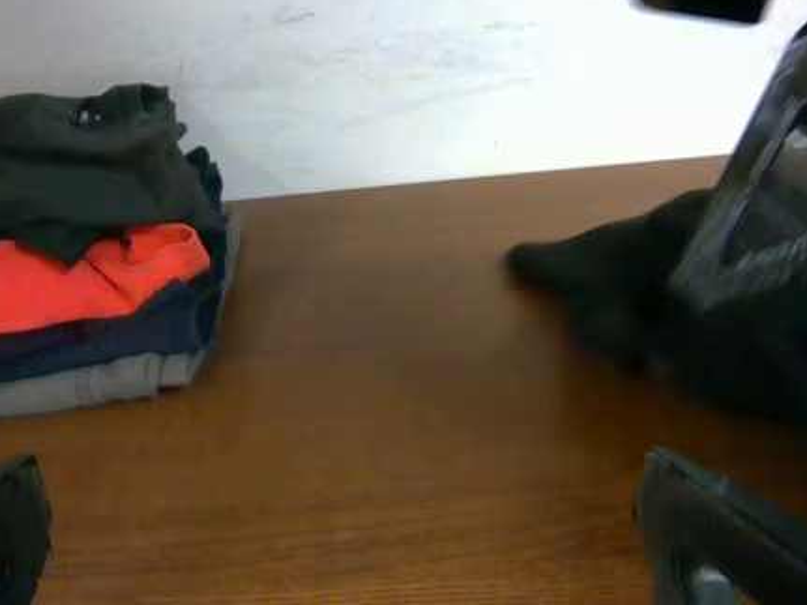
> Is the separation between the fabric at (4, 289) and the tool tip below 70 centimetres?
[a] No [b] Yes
b
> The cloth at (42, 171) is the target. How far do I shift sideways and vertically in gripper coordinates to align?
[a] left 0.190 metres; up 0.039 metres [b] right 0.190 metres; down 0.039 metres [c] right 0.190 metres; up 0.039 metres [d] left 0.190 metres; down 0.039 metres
d
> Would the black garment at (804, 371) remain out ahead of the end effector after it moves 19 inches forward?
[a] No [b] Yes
a
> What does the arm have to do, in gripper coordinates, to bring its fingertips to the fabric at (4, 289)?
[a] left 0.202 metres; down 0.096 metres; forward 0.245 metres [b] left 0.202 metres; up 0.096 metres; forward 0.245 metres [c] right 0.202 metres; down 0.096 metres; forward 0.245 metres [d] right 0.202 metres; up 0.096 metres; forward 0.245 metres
a
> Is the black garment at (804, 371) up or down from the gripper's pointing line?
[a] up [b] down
b
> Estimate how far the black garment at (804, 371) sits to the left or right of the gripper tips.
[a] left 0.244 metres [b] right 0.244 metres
b
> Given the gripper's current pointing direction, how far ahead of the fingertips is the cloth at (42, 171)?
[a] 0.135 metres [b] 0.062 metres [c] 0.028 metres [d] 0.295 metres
d
